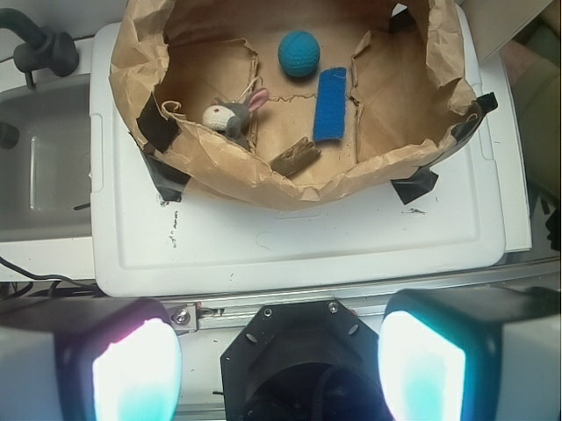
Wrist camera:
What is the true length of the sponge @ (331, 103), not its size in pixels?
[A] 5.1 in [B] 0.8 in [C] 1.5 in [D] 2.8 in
D
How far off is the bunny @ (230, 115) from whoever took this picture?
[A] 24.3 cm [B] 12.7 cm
A
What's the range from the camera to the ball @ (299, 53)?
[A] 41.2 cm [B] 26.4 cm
B
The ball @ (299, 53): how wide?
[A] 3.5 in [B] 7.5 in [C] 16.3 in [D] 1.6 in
D
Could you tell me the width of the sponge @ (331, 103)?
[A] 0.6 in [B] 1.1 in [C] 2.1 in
B
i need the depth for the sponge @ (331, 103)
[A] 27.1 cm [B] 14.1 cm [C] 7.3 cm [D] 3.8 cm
A
